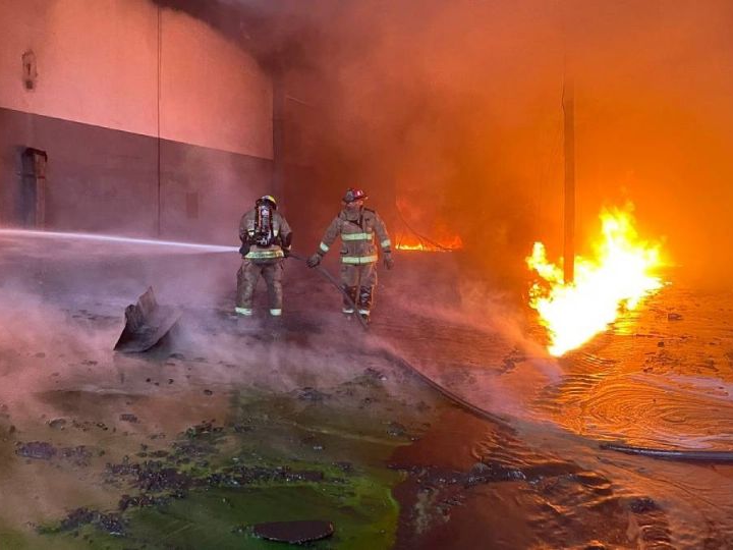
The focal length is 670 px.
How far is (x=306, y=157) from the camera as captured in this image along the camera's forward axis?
14946mm

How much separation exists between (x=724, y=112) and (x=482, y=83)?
27.9ft

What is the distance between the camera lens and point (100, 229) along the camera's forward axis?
984cm

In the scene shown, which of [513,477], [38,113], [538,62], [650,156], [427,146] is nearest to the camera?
[513,477]

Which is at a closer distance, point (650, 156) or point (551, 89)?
point (551, 89)

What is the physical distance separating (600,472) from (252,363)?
3.37 meters

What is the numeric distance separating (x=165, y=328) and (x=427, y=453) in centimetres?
322

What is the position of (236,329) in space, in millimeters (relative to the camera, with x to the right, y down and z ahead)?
(-1413, 595, 7452)

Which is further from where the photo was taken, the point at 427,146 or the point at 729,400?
the point at 427,146

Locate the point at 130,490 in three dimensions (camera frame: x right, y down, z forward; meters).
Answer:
(-1.17, 1.07, 3.42)

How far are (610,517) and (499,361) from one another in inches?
139

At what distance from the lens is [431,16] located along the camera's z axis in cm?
1198

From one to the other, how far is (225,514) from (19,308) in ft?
15.9

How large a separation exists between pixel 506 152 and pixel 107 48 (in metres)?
10.9

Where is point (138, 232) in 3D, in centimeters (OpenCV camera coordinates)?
(-354, -66, 1073)

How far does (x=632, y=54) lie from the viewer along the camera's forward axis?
13.7 meters

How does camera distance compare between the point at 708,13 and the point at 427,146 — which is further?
the point at 427,146

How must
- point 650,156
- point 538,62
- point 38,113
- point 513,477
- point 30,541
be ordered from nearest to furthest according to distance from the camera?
point 30,541
point 513,477
point 38,113
point 538,62
point 650,156

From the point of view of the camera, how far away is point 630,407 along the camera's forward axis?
17.3 feet

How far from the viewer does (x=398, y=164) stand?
16575 millimetres

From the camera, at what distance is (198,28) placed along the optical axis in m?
12.2

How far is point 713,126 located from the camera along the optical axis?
19465mm

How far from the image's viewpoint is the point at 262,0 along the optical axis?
12.5 metres
